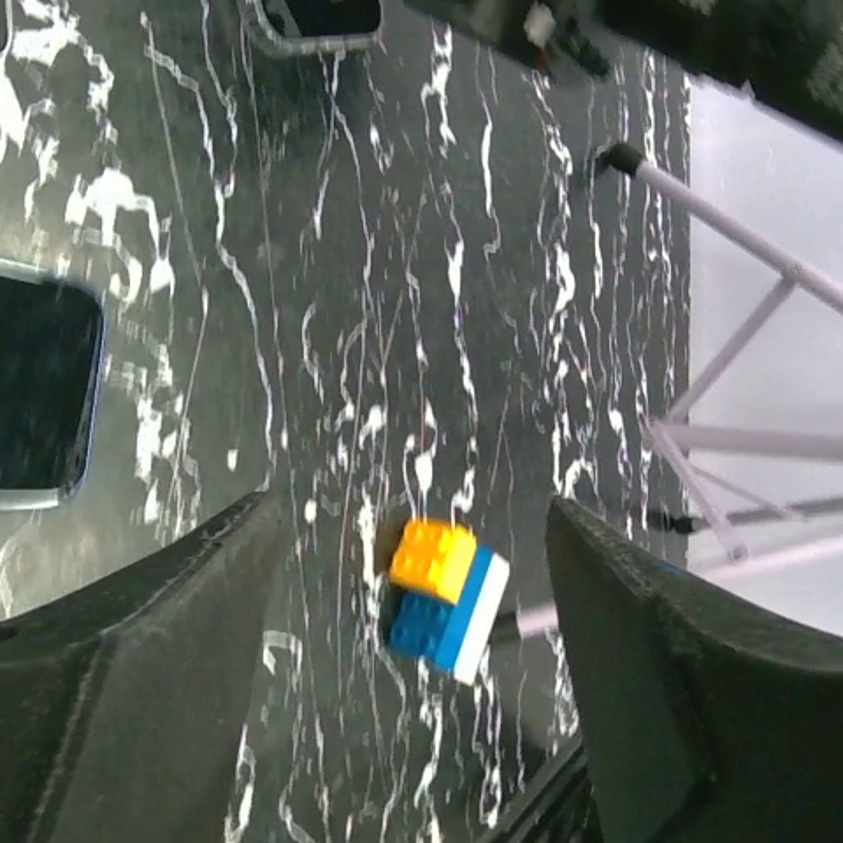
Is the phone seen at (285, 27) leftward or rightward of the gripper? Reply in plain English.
The lateral correction needed for the phone seen at (285, 27) is to the left.
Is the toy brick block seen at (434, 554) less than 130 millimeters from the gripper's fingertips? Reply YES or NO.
NO
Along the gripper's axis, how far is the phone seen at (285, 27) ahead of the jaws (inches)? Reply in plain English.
Along the tool axis, the phone seen at (285, 27) sits beyond the tool tip by 8.0 inches.
